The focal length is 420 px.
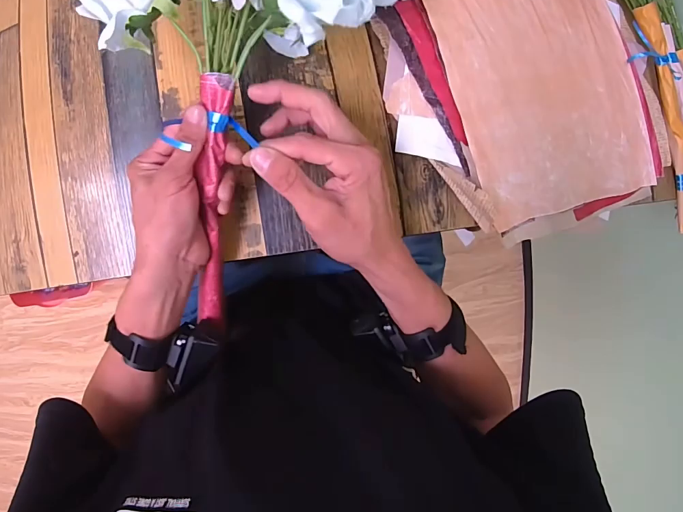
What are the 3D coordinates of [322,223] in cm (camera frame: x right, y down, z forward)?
(-1.3, -2.2, 28.1)

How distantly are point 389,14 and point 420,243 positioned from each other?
334 millimetres

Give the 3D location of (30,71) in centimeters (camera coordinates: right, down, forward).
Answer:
(-32.7, -21.1, 33.7)

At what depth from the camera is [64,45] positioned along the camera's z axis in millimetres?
337

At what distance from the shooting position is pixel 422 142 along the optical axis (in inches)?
14.65

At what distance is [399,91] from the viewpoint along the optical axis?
1.203 ft

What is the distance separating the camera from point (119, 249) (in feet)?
1.22

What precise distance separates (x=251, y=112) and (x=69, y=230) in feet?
0.73

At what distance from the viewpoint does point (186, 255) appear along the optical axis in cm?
31.0

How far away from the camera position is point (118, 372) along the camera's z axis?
0.33 m

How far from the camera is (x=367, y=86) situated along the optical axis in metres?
0.37

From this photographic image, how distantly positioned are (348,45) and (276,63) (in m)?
0.07

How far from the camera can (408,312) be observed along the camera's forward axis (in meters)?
0.34

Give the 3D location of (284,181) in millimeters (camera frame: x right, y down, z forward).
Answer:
(-37, -49, 275)

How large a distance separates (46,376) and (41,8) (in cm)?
124.6

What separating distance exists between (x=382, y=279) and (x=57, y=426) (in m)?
0.28

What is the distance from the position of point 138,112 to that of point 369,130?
0.725 feet

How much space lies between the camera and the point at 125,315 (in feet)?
1.02
